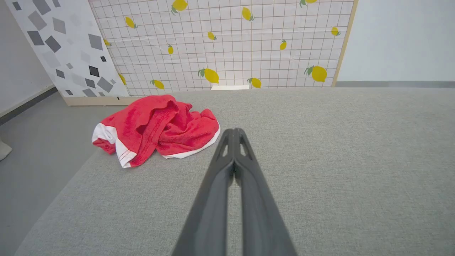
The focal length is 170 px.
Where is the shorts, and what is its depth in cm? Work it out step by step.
Pixel: (156, 128)
Endpoints: (92, 141), (215, 117)
Span in the image = √((215 - 92)² + (141 - 117)²) = 125 px
True span ≈ 23.3 cm
Depth = focal length · true span / span in the image = 170 · 23.3 / 125 = 31.7 cm
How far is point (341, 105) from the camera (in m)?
0.379
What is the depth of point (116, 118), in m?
0.328
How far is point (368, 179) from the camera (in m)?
0.234
